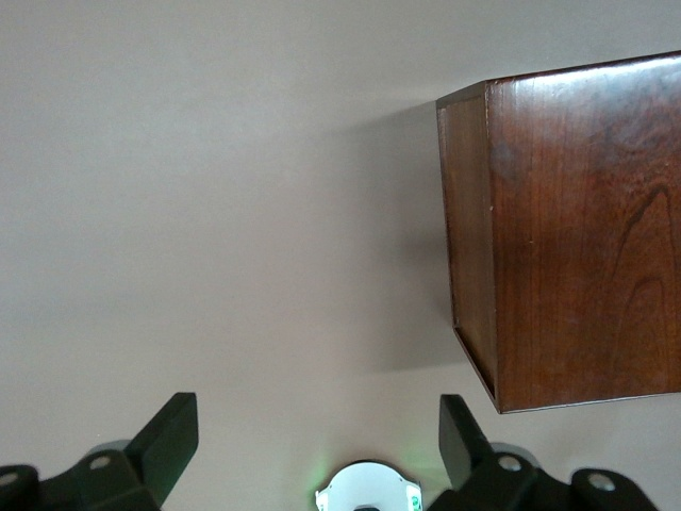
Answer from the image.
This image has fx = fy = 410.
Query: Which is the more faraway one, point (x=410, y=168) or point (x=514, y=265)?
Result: point (x=410, y=168)
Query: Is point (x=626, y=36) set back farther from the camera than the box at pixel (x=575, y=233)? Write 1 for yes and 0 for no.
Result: 1
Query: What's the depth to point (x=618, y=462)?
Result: about 72.1 centimetres
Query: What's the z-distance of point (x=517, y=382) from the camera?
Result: about 44.1 centimetres
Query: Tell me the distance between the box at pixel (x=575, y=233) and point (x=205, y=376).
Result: about 58.3 centimetres
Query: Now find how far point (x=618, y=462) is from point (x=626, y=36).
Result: about 68.5 centimetres
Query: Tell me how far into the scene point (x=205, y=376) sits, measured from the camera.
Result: about 68.8 centimetres
